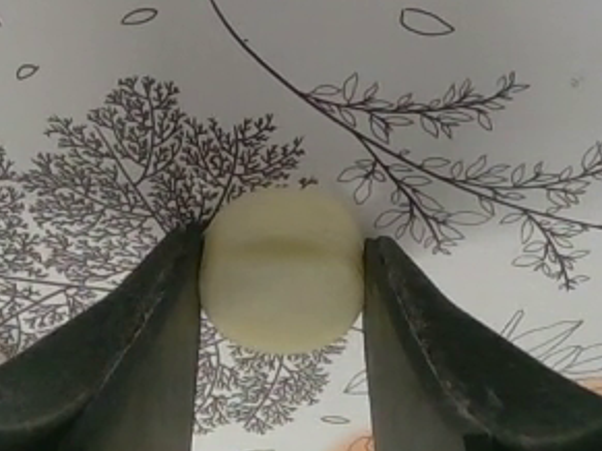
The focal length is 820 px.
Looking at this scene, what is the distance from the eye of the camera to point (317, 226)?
141 mm

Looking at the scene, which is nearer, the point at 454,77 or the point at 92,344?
the point at 92,344

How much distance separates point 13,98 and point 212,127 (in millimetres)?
33

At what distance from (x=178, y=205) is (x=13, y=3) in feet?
0.15

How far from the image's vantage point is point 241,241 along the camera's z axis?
140 millimetres

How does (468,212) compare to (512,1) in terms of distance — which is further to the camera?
(468,212)

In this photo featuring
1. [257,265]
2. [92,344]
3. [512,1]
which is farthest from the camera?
[257,265]

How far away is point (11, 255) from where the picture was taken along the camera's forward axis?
0.15 m

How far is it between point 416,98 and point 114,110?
50mm

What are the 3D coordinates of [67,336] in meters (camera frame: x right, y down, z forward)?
(-0.027, 0.013, 0.095)

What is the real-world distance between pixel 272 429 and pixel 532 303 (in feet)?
0.21

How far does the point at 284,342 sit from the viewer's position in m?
0.15

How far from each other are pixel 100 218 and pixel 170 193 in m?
0.01

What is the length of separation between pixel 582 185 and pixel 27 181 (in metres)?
0.10

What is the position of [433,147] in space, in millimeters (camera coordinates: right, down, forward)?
(22, -13, 137)

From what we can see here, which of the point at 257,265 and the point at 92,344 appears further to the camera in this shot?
the point at 257,265

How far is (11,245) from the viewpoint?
0.498ft

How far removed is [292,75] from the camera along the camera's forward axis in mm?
129

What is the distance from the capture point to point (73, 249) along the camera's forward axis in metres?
0.15

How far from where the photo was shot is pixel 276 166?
140 mm

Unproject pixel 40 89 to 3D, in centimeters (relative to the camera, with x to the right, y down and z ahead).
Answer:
(-4.2, -2.2, 13.0)

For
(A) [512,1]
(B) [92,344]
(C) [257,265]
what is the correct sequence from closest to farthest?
(B) [92,344] → (A) [512,1] → (C) [257,265]

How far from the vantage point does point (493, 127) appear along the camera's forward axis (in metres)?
0.14
